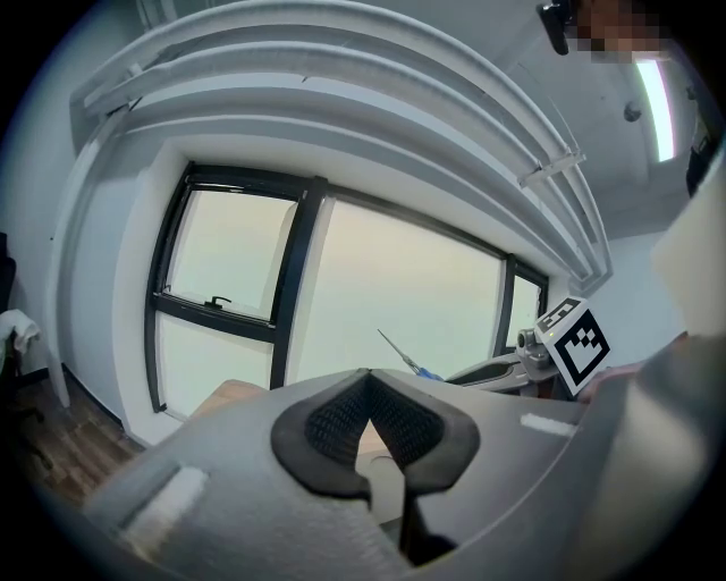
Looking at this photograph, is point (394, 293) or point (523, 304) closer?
point (394, 293)

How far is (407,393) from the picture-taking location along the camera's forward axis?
0.075m

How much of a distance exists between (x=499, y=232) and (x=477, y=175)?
16.63 inches

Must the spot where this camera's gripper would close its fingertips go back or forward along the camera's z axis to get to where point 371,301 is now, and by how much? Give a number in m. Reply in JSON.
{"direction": "forward", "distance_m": 0.891}

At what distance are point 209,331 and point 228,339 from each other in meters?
0.131

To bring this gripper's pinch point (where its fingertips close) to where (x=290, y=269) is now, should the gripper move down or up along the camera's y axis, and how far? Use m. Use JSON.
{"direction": "up", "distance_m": 0.144}

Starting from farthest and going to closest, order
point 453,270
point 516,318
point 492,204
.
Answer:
point 516,318 > point 453,270 > point 492,204

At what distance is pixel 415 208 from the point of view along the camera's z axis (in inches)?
40.01

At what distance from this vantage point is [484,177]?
31.77 inches

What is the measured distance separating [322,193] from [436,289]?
92.2 centimetres

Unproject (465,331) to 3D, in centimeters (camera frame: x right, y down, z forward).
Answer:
(75.8, 33.4, 116.5)

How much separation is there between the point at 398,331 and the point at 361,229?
2.188 ft

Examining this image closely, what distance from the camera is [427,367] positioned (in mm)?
1086

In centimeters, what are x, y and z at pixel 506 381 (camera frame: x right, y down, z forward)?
(15.2, 10.2, 14.0)

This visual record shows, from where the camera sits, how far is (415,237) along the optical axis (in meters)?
1.074

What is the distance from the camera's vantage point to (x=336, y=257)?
95.9 cm

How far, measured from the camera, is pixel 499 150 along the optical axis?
0.570m

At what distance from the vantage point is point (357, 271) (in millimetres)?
985

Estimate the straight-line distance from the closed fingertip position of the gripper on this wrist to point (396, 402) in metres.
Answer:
0.033

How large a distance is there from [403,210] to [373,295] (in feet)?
1.872

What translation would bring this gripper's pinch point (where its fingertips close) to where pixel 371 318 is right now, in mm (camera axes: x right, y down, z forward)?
(30, 127, 890)

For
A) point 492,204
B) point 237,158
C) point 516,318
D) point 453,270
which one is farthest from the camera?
point 516,318

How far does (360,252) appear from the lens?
0.991 meters

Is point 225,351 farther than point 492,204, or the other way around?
point 492,204

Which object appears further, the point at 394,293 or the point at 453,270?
the point at 453,270

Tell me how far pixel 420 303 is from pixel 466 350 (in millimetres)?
583

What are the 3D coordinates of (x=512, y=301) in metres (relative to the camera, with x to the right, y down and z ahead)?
(1.276, 0.118, 1.219)
